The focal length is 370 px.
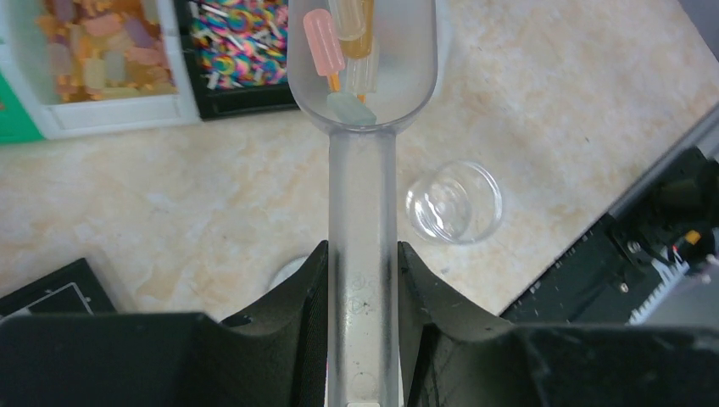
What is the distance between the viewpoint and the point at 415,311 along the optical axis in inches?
3.45

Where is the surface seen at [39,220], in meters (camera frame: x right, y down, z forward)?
(-0.285, 0.015, 0.317)

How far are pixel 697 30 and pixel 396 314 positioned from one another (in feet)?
2.32

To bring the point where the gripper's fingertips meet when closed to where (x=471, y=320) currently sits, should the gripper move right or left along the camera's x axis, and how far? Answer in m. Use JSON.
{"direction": "right", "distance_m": 0.022}

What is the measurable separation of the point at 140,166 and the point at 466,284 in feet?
1.16

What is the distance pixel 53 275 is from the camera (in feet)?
0.98

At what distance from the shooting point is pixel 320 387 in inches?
3.72

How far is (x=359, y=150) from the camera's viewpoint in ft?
0.43

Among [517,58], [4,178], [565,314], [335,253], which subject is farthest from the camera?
[517,58]

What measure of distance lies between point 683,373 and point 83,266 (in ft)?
1.25

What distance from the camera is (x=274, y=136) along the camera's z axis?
375 millimetres

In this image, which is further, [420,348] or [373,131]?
[373,131]

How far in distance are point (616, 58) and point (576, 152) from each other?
160mm

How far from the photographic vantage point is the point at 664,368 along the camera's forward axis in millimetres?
32

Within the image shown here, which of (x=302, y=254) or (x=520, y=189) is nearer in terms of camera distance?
(x=302, y=254)

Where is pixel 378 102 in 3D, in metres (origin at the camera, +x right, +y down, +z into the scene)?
(0.005, -0.036, 0.129)

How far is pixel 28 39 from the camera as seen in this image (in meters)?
0.28

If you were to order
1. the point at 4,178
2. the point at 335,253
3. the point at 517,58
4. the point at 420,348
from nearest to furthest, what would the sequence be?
the point at 420,348, the point at 335,253, the point at 4,178, the point at 517,58

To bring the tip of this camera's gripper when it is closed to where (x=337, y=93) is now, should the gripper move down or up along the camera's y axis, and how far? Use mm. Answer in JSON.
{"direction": "up", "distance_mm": 58}

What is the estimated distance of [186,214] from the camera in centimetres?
34.6

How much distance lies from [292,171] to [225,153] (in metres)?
0.07

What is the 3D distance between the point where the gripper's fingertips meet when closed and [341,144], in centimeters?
4.5

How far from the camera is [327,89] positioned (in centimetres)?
12.9

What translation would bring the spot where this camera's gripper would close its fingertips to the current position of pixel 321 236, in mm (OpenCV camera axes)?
(-45, 14, 225)

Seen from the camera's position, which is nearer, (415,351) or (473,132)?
(415,351)

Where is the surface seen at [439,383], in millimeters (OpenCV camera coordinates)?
(12, 30, 61)

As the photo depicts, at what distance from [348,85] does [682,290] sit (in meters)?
0.57
